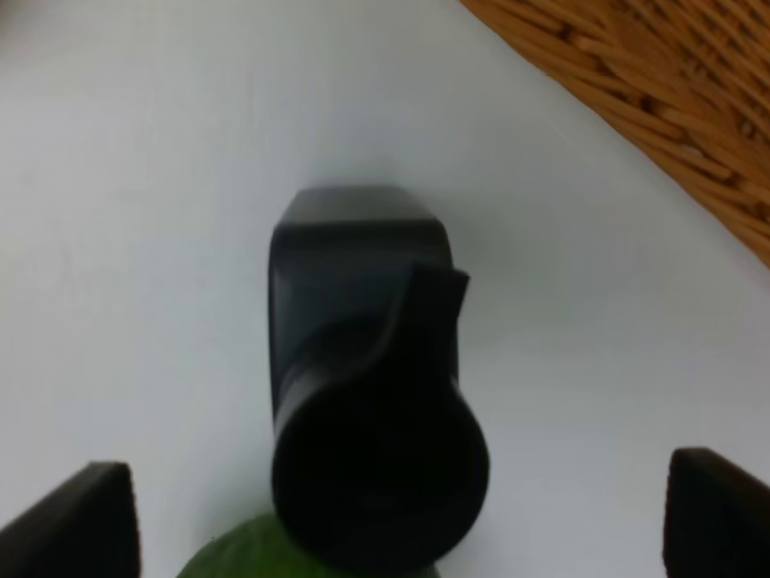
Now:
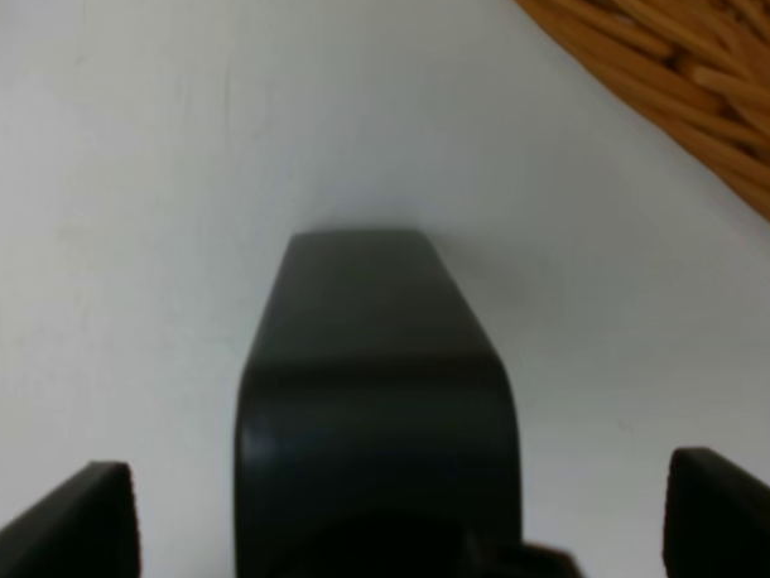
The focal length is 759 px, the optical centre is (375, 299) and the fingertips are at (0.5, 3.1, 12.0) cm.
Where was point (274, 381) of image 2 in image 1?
[293, 238]
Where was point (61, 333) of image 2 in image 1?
[111, 273]
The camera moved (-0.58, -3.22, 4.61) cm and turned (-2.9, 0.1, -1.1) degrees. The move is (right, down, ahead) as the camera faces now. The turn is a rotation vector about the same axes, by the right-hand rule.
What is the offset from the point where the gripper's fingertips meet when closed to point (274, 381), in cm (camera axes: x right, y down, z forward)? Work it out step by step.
Same point in image 1: (293, 238)
Lens distortion: small
Corrected for the turn = (293, 238) rotated by (2.9, -0.1, 1.1) degrees = (293, 198)
Parallax in y = 198 - 381 = -183 px
Pixels from centre = 198 - 299 = -101 px
Depth = (focal length * move down - pixels from centre * move ahead) / parallax = (759 * (-3.22) - (-101) * 4.61) / (-183) = (-2443.98 - (-465.61)) / (-183) = -1978.37 / (-183) = 10.8 cm
Right of the camera = (x - centre x) * depth / focal length = (274 - 375) * 10.8 / 759 = -1.4 cm
Down from the camera = (y - centre y) * depth / focal length = (381 - 299) * 10.8 / 759 = 1.2 cm
From the fingertips = (right, down, depth) - fingertips = (-1.4, 1.2, 10.8) - (0.5, 3.1, 12.0) = (-1.9, -1.9, -1.2) cm
Between the fingers? no
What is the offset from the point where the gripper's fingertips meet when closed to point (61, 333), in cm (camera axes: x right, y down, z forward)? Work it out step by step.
Same point in image 1: (111, 273)
Lens distortion: small
Corrected for the turn = (111, 273) rotated by (2.9, -0.1, 1.1) degrees = (110, 229)
Parallax in y = 229 - 333 = -104 px
Pixels from centre = 229 - 299 = -70 px
Depth = (focal length * move down - pixels from centre * move ahead) / parallax = (759 * (-3.22) - (-70) * 4.61) / (-104) = (-2443.98 - (-322.7)) / (-104) = -2121.28 / (-104) = 20.4 cm
Right of the camera = (x - centre x) * depth / focal length = (61 - 375) * 20.4 / 759 = -8.4 cm
Down from the camera = (y - centre y) * depth / focal length = (333 - 299) * 20.4 / 759 = 0.9 cm
From the fingertips = (right, down, depth) - fingertips = (-8.4, 0.9, 20.4) - (0.5, 3.1, 12.0) = (-8.9, -2.2, 8.4) cm
Between the fingers? no
